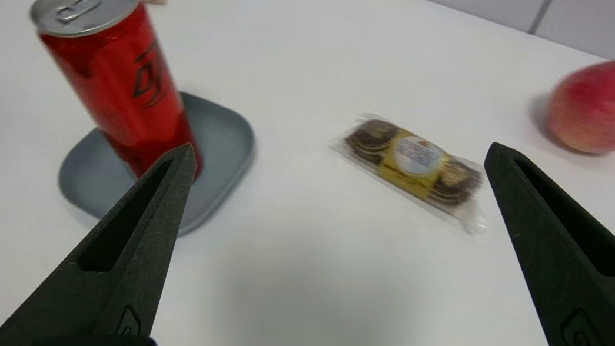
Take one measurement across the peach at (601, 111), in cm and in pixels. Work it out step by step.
True size ≈ 7.7 cm
Edge pixels: (592, 155), (613, 60)
Size in the image = √((613 - 592)² + (155 - 60)²) = 97 px
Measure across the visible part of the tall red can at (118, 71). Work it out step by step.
True size ≈ 5.2 cm
Edge pixels: (75, 91), (161, 52)
Size in the image = √((161 - 75)² + (91 - 52)²) = 94 px
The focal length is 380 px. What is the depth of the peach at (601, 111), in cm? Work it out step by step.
Depth = focal length · true size / size in the image = 380 · 7.7 / 97 = 30.2 cm
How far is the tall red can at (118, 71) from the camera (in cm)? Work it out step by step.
Depth = focal length · true size / size in the image = 380 · 5.2 / 94 = 21.0 cm
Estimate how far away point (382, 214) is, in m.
0.298
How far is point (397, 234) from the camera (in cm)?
28.7
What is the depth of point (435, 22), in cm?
46.7
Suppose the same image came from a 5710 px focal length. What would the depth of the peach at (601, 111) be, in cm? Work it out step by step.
Depth = focal length · true size / size in the image = 5710 · 7.7 / 97 = 453.3 cm
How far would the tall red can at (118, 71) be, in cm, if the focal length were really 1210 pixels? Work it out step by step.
Depth = focal length · true size / size in the image = 1210 · 5.2 / 94 = 66.9 cm
